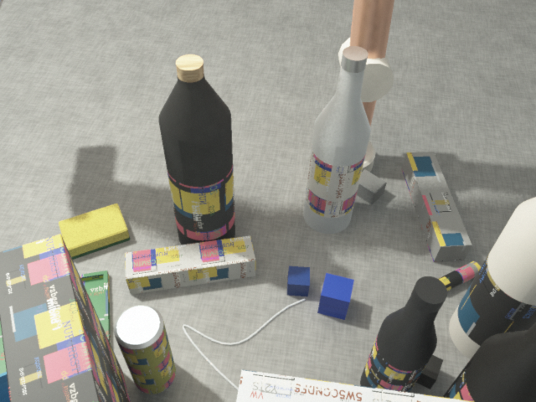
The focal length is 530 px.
From the lens, the sponge near (94, 231) is about 0.78 metres away.
From the lens, the bottle near (338, 150) is about 0.69 metres away.
From the lens, the box near (189, 265) is about 0.73 metres away.
From the lens, the surface at (231, 193) is about 0.73 metres away.
From the lens, the surface at (497, 258) is about 0.58 metres away.
From the lens, the surface at (20, 388) is about 0.37 metres away.
